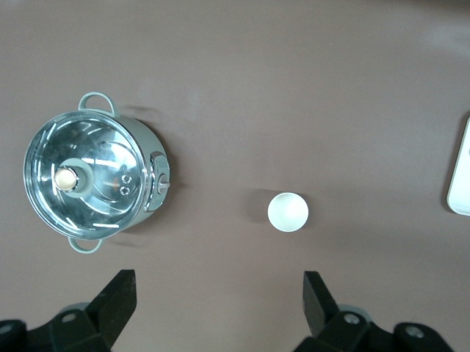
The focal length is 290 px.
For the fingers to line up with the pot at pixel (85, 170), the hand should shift 25.2 centimetres left.
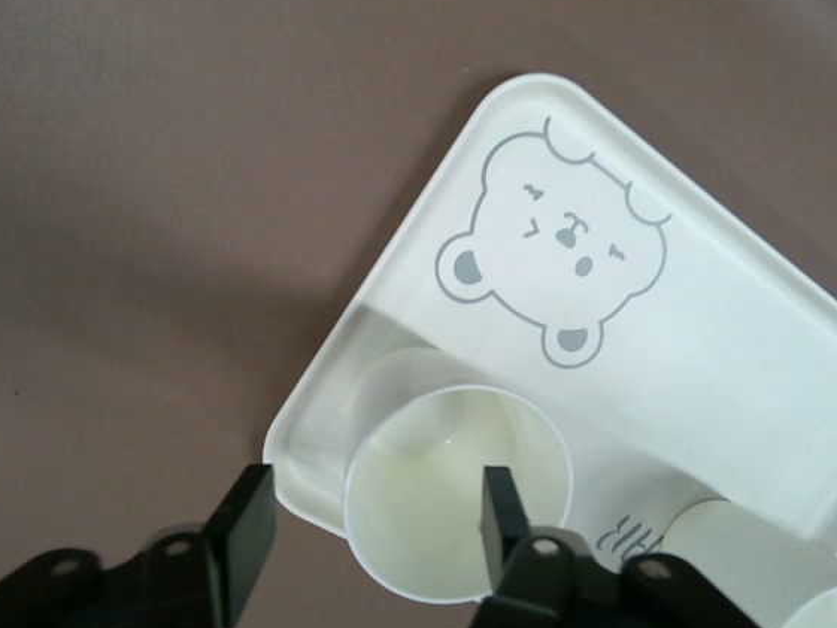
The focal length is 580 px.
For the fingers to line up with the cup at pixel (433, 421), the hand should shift 1.9 centimetres right.
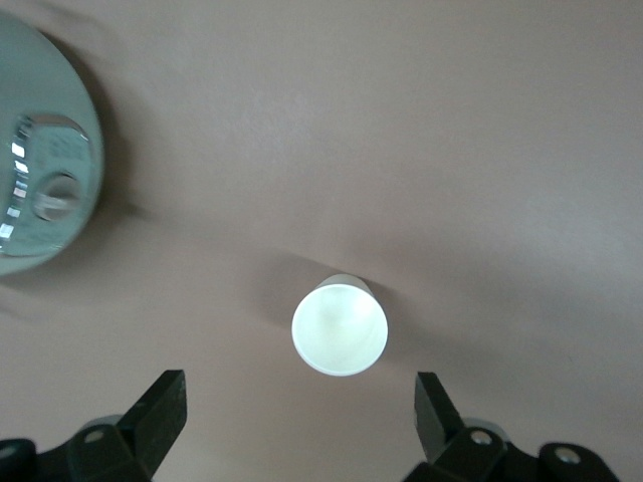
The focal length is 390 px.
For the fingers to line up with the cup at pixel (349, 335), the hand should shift 3.0 centimetres right.
